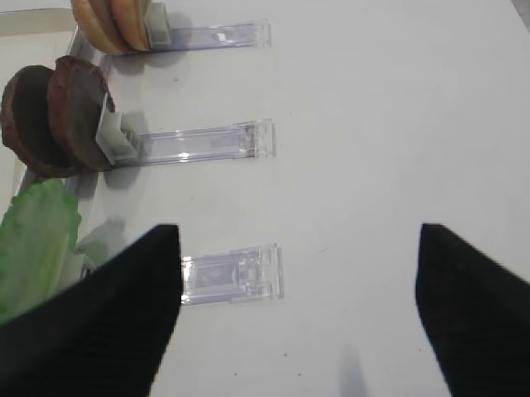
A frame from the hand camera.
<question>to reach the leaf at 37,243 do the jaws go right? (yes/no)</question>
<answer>No</answer>
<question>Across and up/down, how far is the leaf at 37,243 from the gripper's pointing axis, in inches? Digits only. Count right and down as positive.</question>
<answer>(-6.3, 3.3)</answer>
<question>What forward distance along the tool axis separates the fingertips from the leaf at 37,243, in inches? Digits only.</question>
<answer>5.5</answer>
